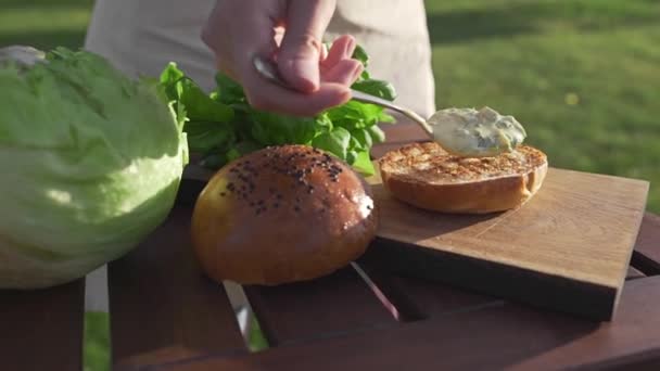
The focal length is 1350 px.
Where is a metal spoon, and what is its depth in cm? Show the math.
Pixel: (359, 97)
Endpoints: (253, 62), (431, 129)
Span in the image = sqrt((431 - 253)**2 + (129 - 62)**2) = 190 px
Physical span ~ 11.4 cm
Distance = focal length * physical span / span in the image = 1350 * 11.4 / 190 = 81.0 cm
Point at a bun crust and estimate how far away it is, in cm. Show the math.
Pixel: (282, 217)
Endpoints: (191, 232), (371, 202)
Span in the image = sqrt((371 - 191)**2 + (232 - 202)**2) = 182 px
Physical span ~ 10.5 cm
Distance = focal length * physical span / span in the image = 1350 * 10.5 / 182 = 77.9 cm
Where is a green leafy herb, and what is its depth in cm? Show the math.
Pixel: (259, 128)
Endpoints: (175, 111), (392, 122)
Span in the image = sqrt((392 - 175)**2 + (122 - 111)**2) = 217 px
Physical span ~ 14.6 cm
Distance = focal length * physical span / span in the image = 1350 * 14.6 / 217 = 90.8 cm
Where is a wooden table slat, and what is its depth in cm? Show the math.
Pixel: (317, 308)
Endpoints: (254, 311), (383, 305)
Span in the image = sqrt((383 - 254)**2 + (311 - 305)**2) = 129 px
Physical span ~ 7.3 cm
Distance = focal length * physical span / span in the image = 1350 * 7.3 / 129 = 76.4 cm
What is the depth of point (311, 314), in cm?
75.9
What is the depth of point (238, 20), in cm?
84.0
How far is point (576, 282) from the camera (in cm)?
75.5
